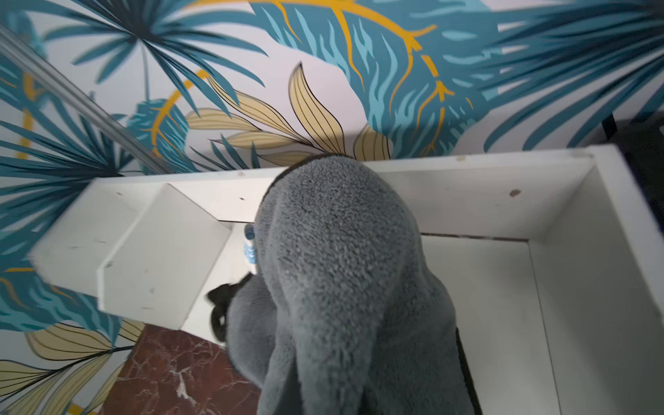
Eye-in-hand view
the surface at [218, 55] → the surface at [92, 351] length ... 75.2 cm.
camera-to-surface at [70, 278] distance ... 34.3 cm.
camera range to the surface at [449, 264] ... 22.7 cm.
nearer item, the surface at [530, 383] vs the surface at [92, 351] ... The surface at [530, 383].
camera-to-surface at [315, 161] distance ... 9.6 cm.
